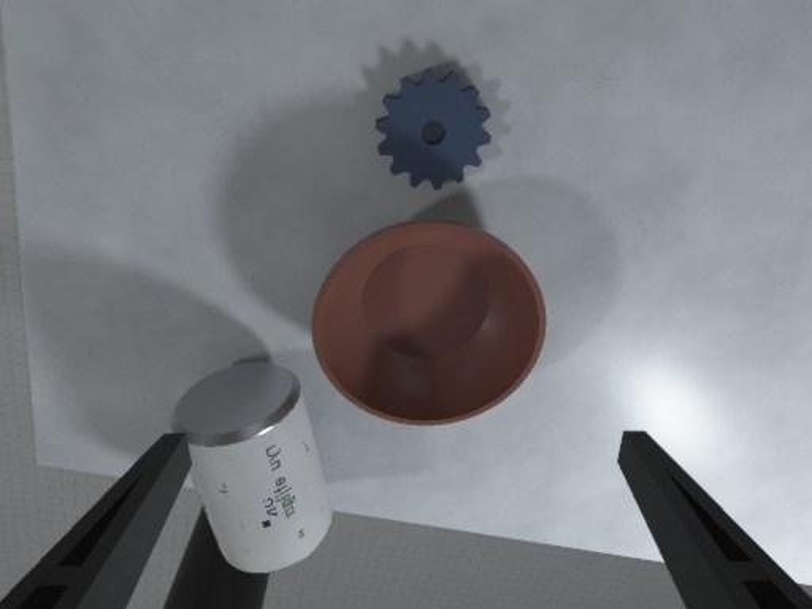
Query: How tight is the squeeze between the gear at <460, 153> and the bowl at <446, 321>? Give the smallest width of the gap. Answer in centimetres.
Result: approximately 1.7 centimetres
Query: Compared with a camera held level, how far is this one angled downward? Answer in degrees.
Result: approximately 62°
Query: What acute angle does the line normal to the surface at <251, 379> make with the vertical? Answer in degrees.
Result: approximately 90°
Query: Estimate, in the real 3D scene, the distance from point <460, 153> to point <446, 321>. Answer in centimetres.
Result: approximately 10.2 centimetres
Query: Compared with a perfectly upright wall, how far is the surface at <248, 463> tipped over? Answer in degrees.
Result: approximately 73°
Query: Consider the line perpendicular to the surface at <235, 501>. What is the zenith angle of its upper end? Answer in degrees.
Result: approximately 4°
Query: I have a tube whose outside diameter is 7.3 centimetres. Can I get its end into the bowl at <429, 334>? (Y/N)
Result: Y
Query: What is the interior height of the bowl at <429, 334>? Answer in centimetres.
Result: approximately 3.5 centimetres
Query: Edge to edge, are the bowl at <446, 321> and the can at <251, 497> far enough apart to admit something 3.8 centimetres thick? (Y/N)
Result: N
